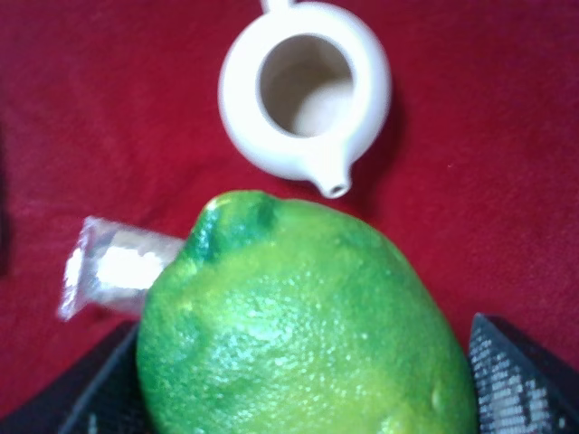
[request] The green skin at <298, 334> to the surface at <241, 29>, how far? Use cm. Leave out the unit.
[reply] 26.5
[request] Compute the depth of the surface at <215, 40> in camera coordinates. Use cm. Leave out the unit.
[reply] 31.9
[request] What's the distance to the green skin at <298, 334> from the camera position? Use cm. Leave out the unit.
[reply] 8.8
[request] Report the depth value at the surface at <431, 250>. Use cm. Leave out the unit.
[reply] 33.2
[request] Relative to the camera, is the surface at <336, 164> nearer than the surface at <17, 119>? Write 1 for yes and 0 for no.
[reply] 1
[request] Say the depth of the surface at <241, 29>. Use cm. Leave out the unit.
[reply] 31.9
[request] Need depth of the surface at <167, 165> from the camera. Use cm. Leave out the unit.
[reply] 32.5
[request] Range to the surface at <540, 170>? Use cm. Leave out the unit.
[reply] 32.9
